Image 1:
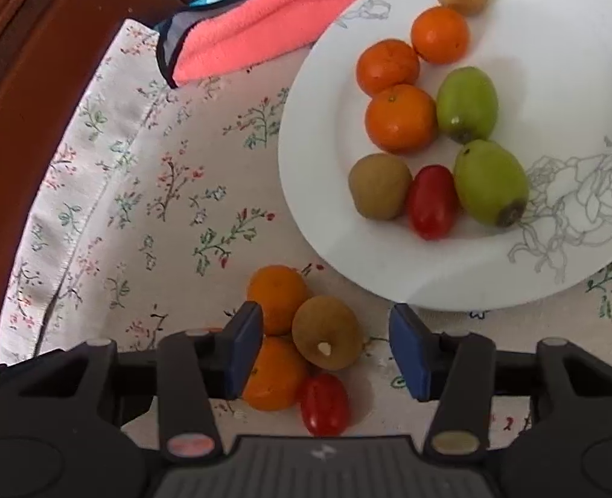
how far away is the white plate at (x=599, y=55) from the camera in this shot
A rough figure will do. Its depth is about 157 mm.
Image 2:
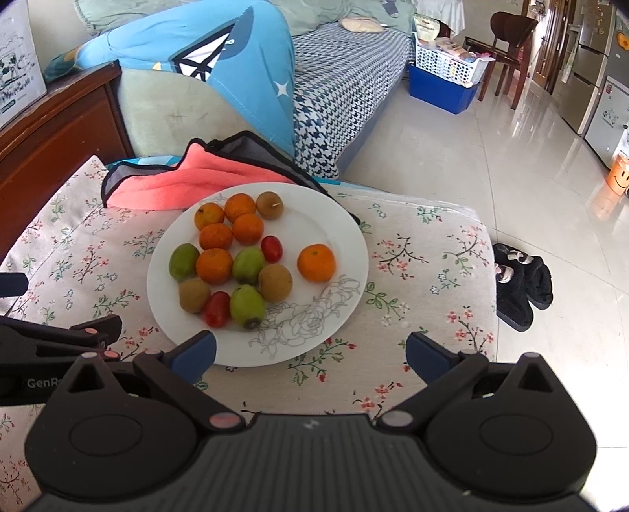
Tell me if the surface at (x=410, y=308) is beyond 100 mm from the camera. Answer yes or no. yes
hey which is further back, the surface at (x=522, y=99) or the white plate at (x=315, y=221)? Looks like the surface at (x=522, y=99).
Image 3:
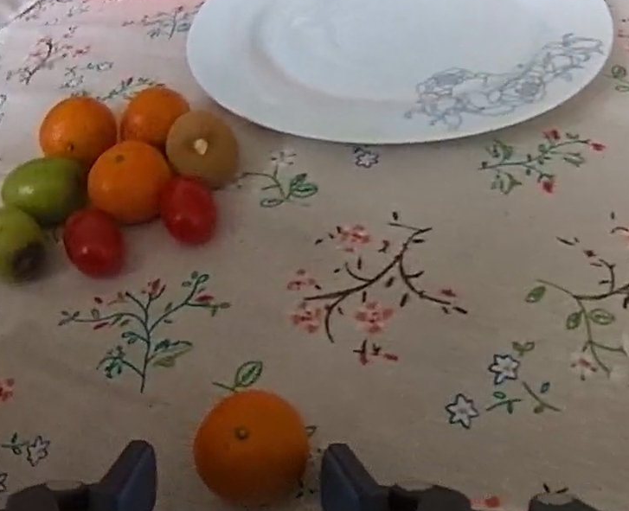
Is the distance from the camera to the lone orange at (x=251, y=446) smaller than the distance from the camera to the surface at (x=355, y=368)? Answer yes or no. yes
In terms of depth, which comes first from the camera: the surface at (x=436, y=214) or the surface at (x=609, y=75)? It looks like the surface at (x=436, y=214) is nearer.
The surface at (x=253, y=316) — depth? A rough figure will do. Roughly 204 mm.
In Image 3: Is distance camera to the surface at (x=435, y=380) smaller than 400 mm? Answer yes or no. yes
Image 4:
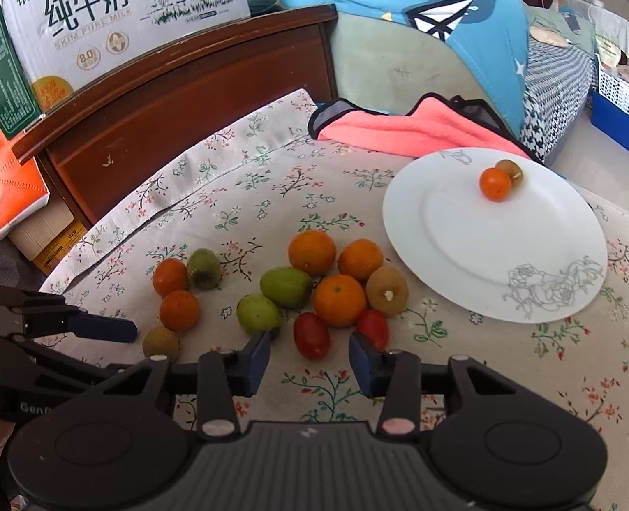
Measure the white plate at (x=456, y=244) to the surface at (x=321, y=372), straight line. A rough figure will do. roughly 136 mm
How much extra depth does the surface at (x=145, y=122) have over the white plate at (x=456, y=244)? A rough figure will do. Depth difference is 93 mm.
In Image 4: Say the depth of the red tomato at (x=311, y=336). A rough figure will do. I'd estimate 173 mm.
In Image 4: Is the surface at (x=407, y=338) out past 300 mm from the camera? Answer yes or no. no
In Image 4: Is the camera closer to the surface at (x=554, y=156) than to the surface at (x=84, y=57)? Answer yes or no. no
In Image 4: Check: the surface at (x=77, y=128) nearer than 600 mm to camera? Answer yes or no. yes
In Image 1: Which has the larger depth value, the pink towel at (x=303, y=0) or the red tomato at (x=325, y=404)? The pink towel lies farther out.
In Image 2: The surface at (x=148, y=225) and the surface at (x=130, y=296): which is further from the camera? I think the surface at (x=148, y=225).
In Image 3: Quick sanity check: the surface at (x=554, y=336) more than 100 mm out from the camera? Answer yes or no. yes
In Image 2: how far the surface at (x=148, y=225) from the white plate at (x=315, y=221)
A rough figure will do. It comes to 200 mm.
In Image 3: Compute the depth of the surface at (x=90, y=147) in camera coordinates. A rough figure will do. 250 mm, roughly.
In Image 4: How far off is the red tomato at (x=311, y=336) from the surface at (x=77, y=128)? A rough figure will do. Somewhere around 341 mm.
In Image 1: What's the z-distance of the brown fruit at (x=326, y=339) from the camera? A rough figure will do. The camera is 171 mm from the brown fruit at (x=326, y=339).
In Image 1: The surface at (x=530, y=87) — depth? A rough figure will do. Roughly 177 mm from the viewpoint.
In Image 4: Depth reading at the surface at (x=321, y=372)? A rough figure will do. The camera is 172 mm from the surface at (x=321, y=372).
